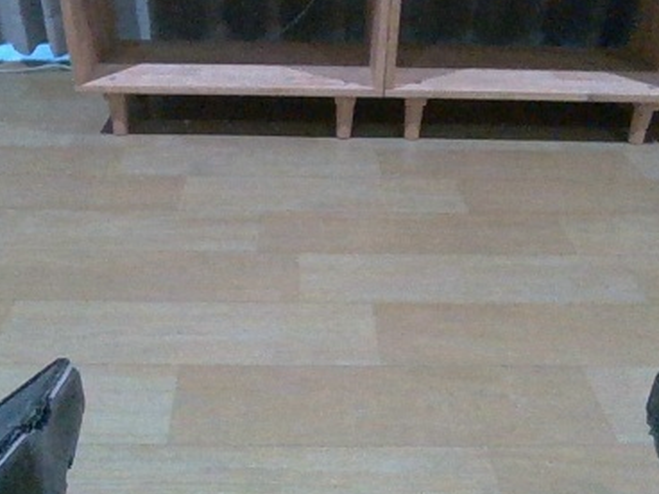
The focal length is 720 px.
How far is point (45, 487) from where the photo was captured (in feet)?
0.290

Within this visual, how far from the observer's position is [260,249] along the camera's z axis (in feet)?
3.464

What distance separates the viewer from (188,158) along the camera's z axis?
1.305 m

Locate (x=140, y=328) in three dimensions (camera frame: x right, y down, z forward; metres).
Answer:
(-0.239, 0.103, 0.894)

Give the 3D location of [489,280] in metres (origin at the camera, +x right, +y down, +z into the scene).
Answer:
(0.223, 0.046, 1.012)

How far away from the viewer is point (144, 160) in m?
1.292

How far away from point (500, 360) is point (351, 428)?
0.711ft

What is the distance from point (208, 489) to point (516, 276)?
540 mm

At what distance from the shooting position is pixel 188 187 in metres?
1.211

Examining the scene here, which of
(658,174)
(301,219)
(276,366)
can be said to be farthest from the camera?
(658,174)

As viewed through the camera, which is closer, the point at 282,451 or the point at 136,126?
the point at 282,451

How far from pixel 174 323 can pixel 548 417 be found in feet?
1.516

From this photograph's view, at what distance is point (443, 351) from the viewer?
2.897 feet

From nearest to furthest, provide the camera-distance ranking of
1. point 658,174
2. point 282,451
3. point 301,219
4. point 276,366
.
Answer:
point 282,451 → point 276,366 → point 301,219 → point 658,174

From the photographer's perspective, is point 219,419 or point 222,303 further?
point 222,303

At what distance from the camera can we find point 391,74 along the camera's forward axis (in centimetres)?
140.8

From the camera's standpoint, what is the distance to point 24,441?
0.081m

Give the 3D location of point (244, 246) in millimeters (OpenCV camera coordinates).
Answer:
(-128, -2, 1063)

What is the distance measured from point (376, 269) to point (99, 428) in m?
0.446

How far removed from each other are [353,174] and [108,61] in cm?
63.2

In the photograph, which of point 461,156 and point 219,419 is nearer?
point 219,419

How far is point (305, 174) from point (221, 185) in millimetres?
152

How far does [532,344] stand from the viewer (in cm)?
90.0
